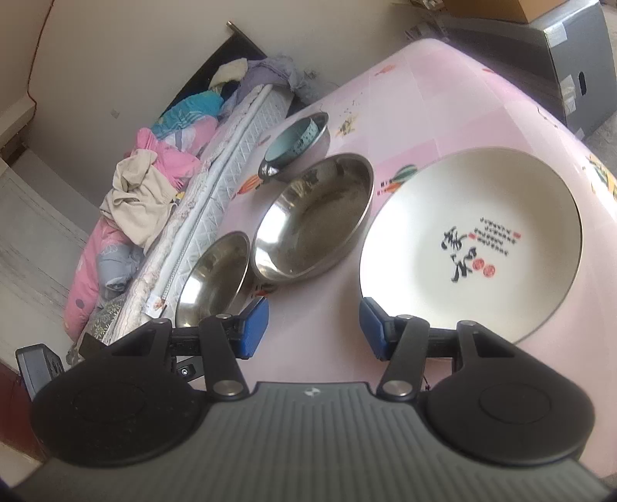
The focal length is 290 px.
the white plate at column 471, row 239 distance from the spot at pixel column 230, row 280 ... 14.3 inches
line length the spot at pixel column 521, row 52 to the spot at pixel column 509, row 129 ... 23.8 inches
the spot at pixel column 509, row 129 observed depth ... 9.7 inches
direct distance the spot at pixel column 301, row 48–the spot at pixel column 442, row 34 ... 38.2 inches
